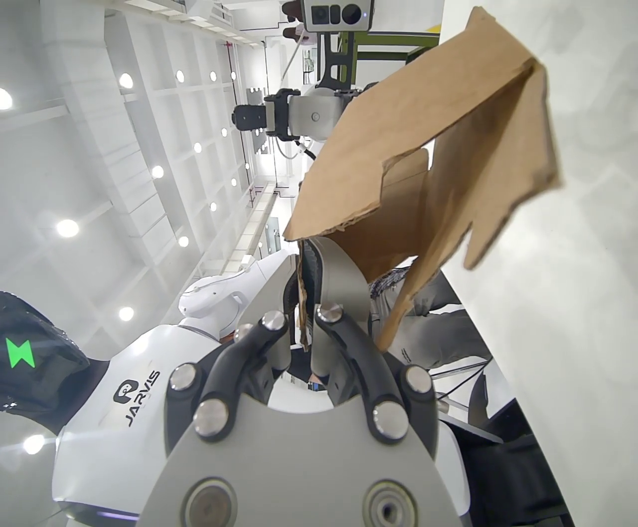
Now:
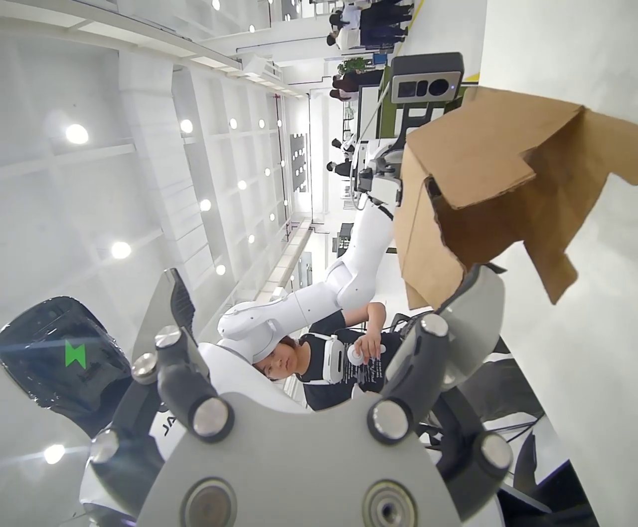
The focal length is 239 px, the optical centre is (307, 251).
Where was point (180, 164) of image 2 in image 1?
[123, 126]
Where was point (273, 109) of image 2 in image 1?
[225, 59]
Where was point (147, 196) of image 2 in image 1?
[88, 165]
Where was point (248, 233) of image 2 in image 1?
[210, 200]
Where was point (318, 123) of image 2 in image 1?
[276, 76]
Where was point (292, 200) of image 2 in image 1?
[254, 163]
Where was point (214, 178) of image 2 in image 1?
[163, 141]
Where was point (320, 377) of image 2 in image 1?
[291, 342]
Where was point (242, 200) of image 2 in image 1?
[199, 164]
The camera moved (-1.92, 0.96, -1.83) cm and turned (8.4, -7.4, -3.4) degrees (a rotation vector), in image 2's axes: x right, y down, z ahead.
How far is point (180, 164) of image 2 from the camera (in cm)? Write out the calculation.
Same point in image 1: (123, 126)
Lens distortion: too large to triangulate
Depth by eye ~ 447.8 cm
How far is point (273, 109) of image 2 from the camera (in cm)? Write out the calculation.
Same point in image 1: (225, 59)
Lens distortion: too large to triangulate
Depth by eye ~ 672.9 cm
